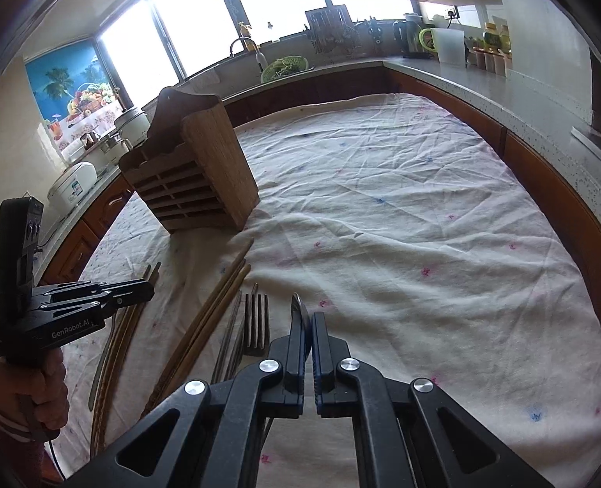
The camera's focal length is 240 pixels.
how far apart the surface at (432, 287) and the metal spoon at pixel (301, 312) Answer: Close to 10 cm.
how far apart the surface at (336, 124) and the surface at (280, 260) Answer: Close to 33 cm.
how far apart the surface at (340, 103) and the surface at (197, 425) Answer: Close to 55 cm.
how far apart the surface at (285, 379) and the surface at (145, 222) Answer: Close to 44 cm.
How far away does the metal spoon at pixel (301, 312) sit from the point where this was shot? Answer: The camera is 11 cm from the metal spoon at pixel (301, 312).
